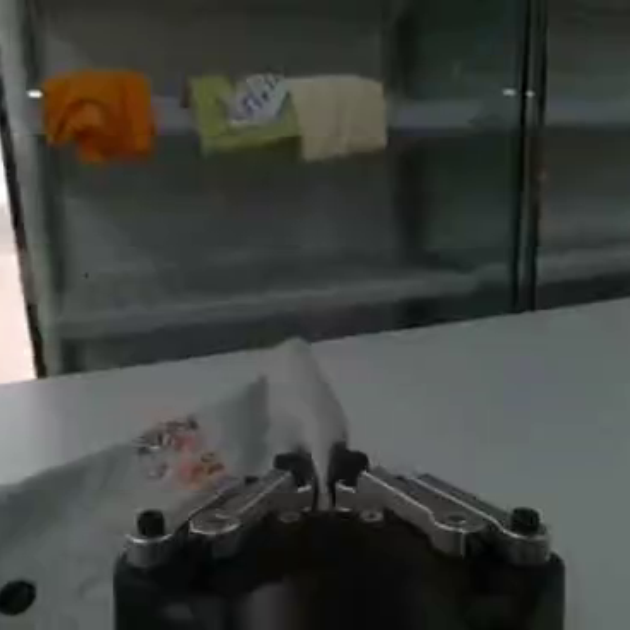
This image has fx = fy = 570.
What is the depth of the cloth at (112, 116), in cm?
95.0
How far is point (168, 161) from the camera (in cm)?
138.0
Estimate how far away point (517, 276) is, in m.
1.189
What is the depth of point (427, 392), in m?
0.454
